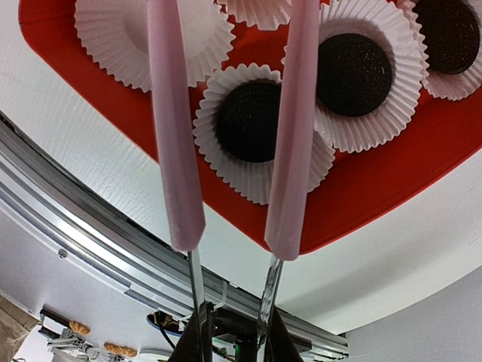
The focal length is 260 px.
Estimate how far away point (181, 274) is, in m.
0.246
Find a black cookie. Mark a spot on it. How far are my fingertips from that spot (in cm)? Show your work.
Where the fingertips would meet: pixel (233, 313), depth ~ 9.3 cm
Black cookie: pixel (249, 121), depth ~ 13.5 cm
Ahead = object depth - fingertip depth = 13.5 - 9.3 = 4.2 cm
Right of the fingertips ~ 0.8 cm
Down from the fingertips ~ -8.4 cm
Straight-line distance = sqrt(ahead**2 + right**2 + down**2) = sqrt(4.2**2 + 0.8**2 + (-8.4)**2) = 9.4 cm
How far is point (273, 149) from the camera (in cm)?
14.5
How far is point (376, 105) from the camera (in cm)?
12.3
